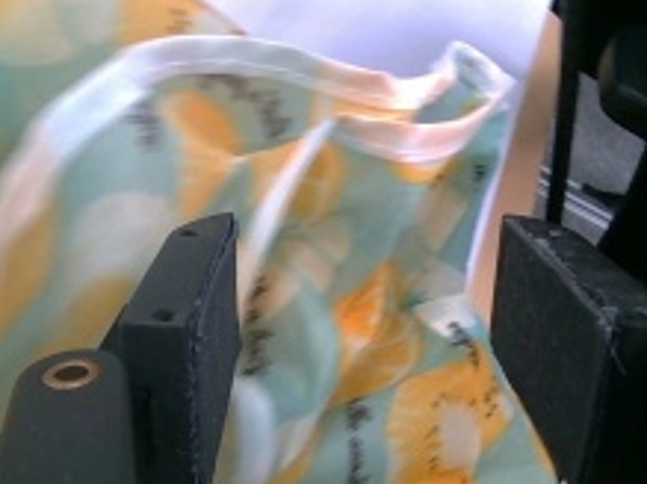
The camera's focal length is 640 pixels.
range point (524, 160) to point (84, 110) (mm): 241
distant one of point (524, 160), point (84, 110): point (524, 160)
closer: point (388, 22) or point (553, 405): point (553, 405)
